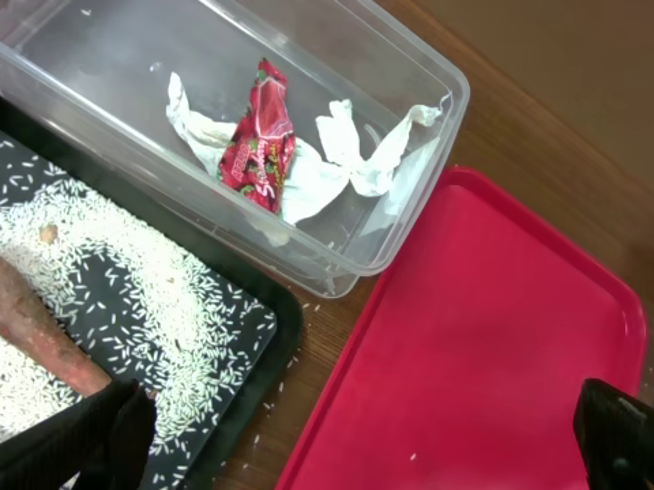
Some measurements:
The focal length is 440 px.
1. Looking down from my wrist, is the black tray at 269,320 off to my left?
yep
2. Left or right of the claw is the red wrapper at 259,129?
left
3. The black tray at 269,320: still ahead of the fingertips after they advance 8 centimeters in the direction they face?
yep
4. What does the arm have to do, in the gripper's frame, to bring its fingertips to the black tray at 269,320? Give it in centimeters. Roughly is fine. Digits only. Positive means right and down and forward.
(-7, 13, 21)
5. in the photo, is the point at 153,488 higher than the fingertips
nope
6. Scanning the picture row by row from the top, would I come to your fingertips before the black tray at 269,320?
nope
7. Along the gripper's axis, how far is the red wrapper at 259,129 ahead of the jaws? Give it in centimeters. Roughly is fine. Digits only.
28
